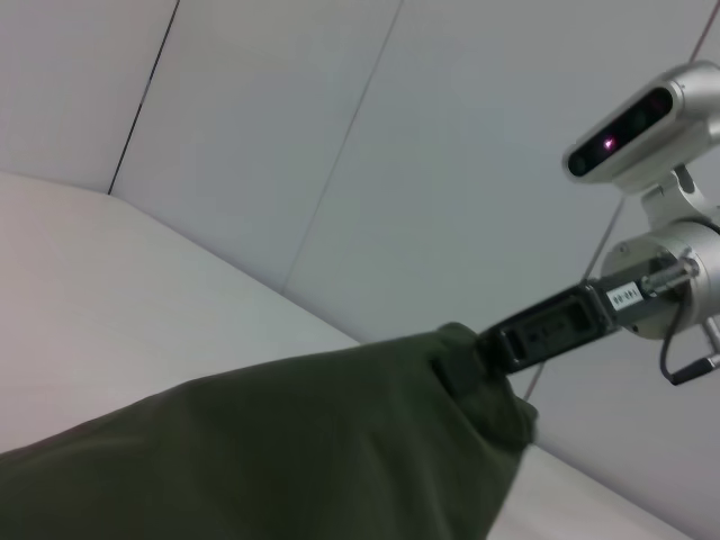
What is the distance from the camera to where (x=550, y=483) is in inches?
28.37

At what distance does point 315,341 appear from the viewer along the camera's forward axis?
856 mm

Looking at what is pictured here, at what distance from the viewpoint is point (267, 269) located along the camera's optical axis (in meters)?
1.055

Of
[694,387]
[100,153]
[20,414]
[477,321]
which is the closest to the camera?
[20,414]

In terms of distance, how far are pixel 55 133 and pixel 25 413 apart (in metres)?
0.756

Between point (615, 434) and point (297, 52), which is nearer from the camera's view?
point (615, 434)

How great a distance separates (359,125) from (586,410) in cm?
49.3

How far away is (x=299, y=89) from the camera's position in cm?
104.1

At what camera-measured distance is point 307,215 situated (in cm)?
102.5

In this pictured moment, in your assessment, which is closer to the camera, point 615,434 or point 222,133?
point 615,434

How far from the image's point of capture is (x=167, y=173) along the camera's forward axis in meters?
1.151

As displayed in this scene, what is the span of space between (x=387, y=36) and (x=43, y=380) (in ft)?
2.296

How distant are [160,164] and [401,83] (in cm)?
44.5

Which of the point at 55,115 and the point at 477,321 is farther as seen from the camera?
the point at 55,115

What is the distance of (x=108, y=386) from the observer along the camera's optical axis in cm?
50.7

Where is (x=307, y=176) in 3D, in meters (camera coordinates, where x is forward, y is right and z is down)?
(1.028, -0.067, -0.149)

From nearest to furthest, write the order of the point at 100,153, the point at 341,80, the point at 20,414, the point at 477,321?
the point at 20,414 → the point at 477,321 → the point at 341,80 → the point at 100,153

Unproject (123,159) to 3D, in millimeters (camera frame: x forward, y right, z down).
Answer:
(1191, -396, -200)

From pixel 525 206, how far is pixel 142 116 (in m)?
0.678

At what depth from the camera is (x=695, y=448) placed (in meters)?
0.763

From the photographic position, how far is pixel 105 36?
3.496 feet

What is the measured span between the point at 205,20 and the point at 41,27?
0.255m

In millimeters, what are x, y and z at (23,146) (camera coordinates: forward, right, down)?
(1034, -492, -192)
